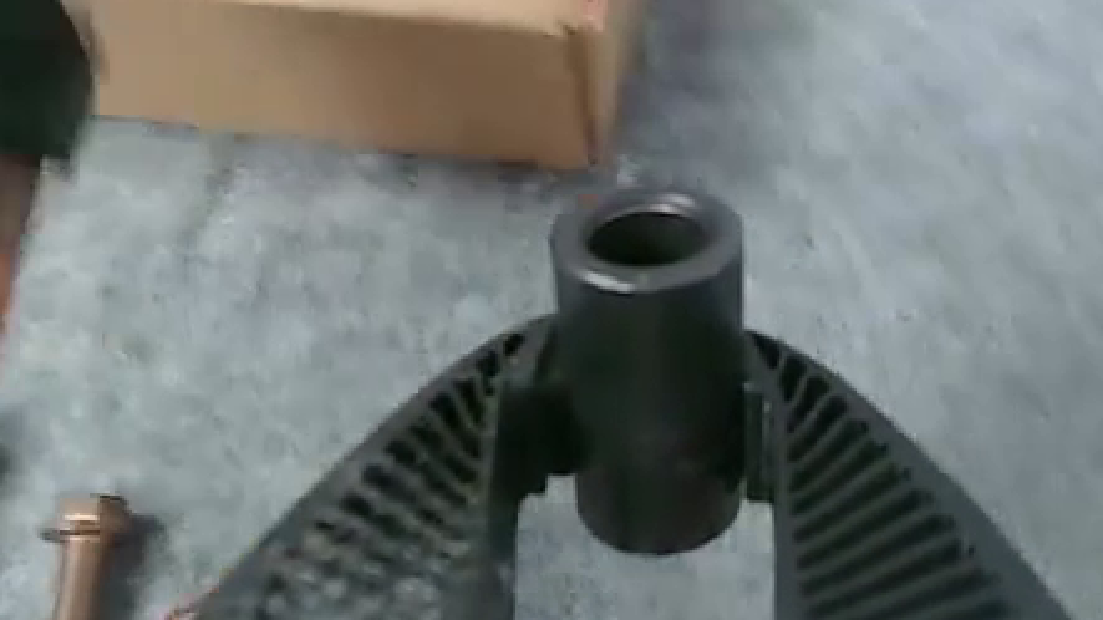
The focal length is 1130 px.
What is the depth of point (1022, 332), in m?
0.305
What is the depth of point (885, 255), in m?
0.315
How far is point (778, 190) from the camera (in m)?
0.325
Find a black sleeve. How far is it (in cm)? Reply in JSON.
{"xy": [651, 342], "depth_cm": 11.5}
